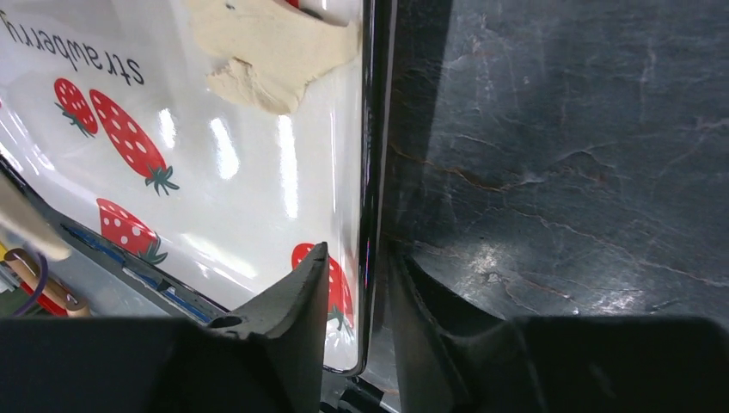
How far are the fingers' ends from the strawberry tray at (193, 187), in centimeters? 10.3cm
